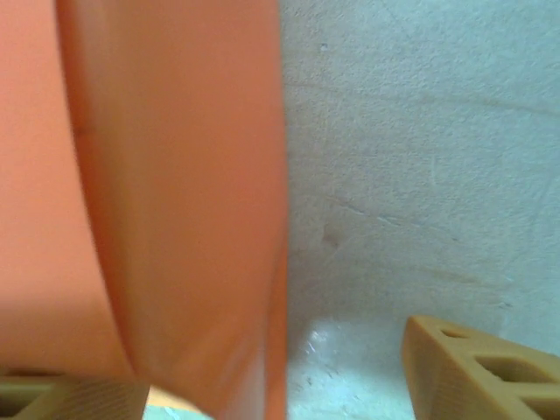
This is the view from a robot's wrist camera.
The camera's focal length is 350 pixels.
Operator: Distance of the spot at pixel (x=509, y=96) relative to the spot at pixel (x=150, y=80) in m? Tell me briefly.
Robot: Close to 0.082 metres.
Operator: I need the actual distance from the spot at pixel (x=332, y=314) to the spot at pixel (x=514, y=310), not the on-screen one. I need it in m. Tell me briefly.
Robot: Approximately 0.047 metres.
Operator: Camera-to-spot at pixel (x=509, y=96) range in m? Tell me briefly.
Robot: 0.081 metres or so.
Operator: Is the spot at pixel (x=150, y=80) or is the spot at pixel (x=332, y=314) the farther one from the camera? Tell me briefly.
Robot: I'd go with the spot at pixel (x=332, y=314).
Operator: quick q: the spot at pixel (x=470, y=259) under 0.057 metres from the cam? Reply YES or NO.
Robot: NO
Operator: What is the depth value of the spot at pixel (x=217, y=276) in m? Tell me briefly.
Robot: The camera is 0.085 metres from the spot at pixel (x=217, y=276).
Operator: what's the real distance the spot at pixel (x=217, y=276) to the spot at pixel (x=355, y=306)
I need it in m. Tell me briefly.
Robot: Straight line: 0.041 metres.
